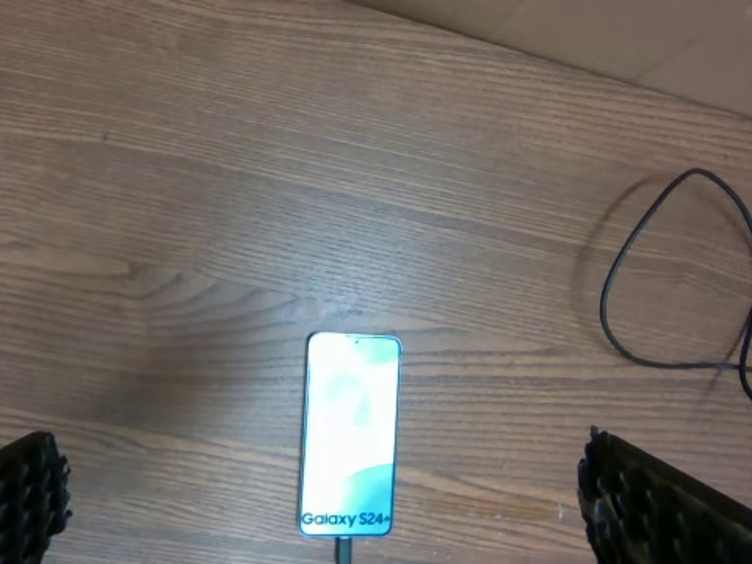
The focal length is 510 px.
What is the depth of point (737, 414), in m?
0.47
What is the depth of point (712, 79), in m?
0.44
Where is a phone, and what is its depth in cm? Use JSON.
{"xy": [354, 361], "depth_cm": 40.3}
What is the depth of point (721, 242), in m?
0.47
